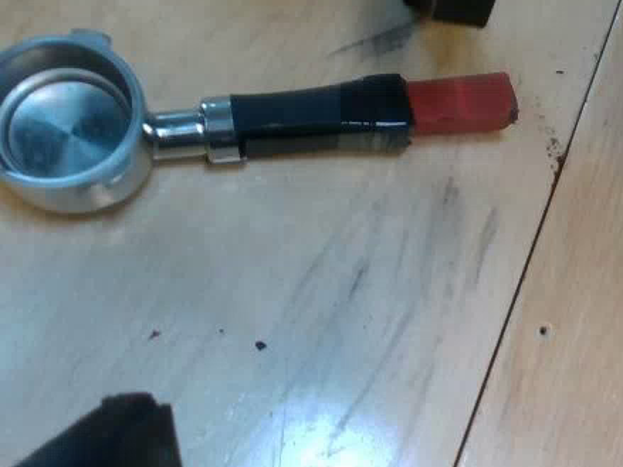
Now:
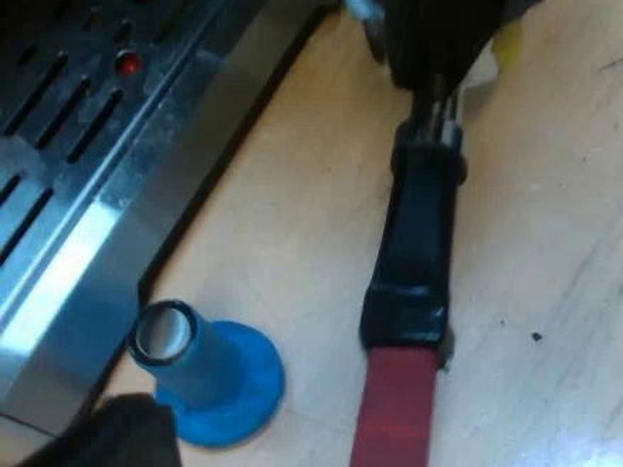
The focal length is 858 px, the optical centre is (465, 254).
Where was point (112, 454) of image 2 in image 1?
on the gripper
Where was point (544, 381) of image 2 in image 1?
[267, 393]
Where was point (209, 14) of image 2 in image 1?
out of view
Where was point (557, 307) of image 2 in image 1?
[282, 313]
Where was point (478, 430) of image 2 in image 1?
[193, 453]
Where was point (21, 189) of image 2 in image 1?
out of view
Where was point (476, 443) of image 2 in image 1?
out of view
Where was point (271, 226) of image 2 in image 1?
out of view
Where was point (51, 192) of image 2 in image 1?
out of view
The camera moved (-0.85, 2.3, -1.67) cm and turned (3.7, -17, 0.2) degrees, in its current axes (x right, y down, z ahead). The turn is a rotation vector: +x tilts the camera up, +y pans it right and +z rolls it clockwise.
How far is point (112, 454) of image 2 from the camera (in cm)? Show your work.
In image 1: it moves with the camera, so can't triangulate
Estimated depth ≈ 9.9 cm
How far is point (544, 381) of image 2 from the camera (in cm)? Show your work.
In image 1: (267, 393)
Lens distortion: small
With the camera's turn undone = (267, 393) rotated by (-3.7, 17, -0.2) degrees = (525, 447)
Shift in y = 447 - 381 = 66 px
Pixels from centre = 447 - 254 = 193 px
Depth = (focal length * move down - pixels from centre * move ahead) / shift = (858 * 2.3 - 193 * (-1.67)) / 66 = (1973.4 - (-322.31)) / 66 = 2295.71 / 66 = 34.8 cm
